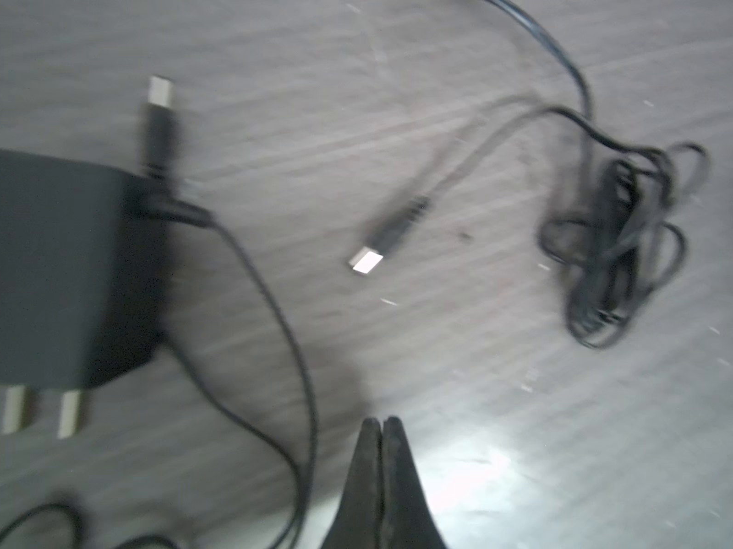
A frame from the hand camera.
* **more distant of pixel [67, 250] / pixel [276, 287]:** Pixel [276, 287].
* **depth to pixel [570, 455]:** 0.12 m.
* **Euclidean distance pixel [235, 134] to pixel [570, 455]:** 0.17 m.
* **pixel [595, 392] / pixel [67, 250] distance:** 0.18 m.
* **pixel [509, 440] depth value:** 0.12 m.
